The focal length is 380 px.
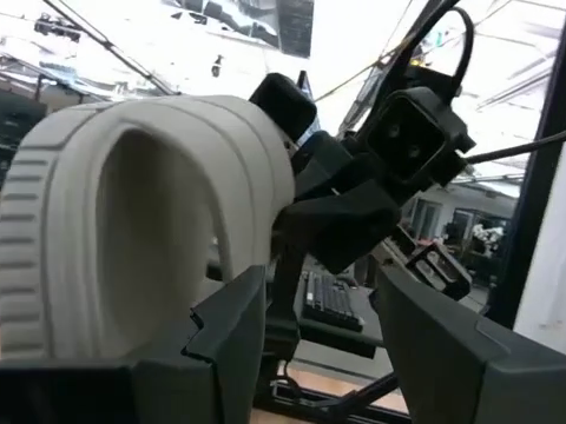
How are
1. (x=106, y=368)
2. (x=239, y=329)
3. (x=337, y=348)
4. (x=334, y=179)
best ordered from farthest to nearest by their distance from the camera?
(x=337, y=348) → (x=334, y=179) → (x=239, y=329) → (x=106, y=368)

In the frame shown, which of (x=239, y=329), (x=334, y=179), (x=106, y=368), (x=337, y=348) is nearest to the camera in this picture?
(x=106, y=368)

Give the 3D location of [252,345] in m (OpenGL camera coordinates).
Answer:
(-0.006, -0.029, -0.082)

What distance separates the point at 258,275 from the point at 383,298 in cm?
3.2

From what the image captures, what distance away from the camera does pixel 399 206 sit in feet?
0.718

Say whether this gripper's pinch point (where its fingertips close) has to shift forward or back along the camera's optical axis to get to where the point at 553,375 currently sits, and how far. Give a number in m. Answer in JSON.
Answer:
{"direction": "back", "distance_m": 0.065}

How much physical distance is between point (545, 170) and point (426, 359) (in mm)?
641

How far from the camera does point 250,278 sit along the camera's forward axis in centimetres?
9.4

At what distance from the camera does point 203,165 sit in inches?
5.07

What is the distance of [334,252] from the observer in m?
0.199

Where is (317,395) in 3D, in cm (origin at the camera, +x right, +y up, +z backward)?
(6.2, -33.0, -68.1)

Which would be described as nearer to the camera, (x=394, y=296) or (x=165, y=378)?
(x=165, y=378)

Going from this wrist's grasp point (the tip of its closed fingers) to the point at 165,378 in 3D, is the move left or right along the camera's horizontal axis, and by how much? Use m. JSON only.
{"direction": "left", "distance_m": 0.024}

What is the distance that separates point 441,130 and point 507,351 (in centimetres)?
17.3

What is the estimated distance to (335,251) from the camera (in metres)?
0.199

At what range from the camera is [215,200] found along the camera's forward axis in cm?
13.0

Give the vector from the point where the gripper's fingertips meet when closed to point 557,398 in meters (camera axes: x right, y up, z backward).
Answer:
(0.021, -0.002, 0.066)

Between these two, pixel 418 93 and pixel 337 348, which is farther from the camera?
pixel 337 348

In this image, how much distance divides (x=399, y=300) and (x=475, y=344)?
2.5 cm

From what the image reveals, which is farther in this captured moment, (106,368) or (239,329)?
(239,329)

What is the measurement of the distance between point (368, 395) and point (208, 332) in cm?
66.1

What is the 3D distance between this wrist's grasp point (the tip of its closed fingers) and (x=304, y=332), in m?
0.847

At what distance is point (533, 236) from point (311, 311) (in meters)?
0.509

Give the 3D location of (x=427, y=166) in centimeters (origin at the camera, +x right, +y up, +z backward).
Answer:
(8.3, 2.6, -22.0)

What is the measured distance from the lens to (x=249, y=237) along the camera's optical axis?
0.477ft

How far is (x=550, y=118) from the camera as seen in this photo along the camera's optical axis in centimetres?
57.7

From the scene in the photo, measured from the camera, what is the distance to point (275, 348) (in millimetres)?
610
